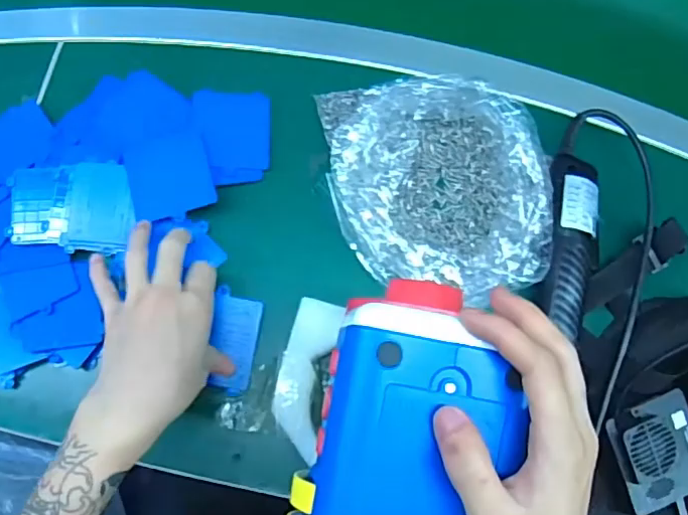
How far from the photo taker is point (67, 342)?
0.426 m

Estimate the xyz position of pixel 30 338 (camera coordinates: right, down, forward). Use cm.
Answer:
(-23.4, 5.3, 42.3)

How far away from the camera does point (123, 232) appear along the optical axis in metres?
0.441

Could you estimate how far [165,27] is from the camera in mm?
521

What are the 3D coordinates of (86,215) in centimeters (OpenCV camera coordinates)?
(-18.9, -3.7, 43.9)

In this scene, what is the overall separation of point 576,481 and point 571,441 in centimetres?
1.8

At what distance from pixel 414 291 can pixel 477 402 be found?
8.8cm

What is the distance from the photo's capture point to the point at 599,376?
446 millimetres

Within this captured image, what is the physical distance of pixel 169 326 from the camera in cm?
35.8

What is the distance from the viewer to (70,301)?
1.417 feet

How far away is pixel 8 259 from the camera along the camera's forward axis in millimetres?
431

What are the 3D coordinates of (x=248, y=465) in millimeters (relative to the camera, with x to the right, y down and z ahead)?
(-67, 146, 417)

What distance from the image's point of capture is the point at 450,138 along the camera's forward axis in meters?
0.482

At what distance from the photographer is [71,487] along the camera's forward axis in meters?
0.303
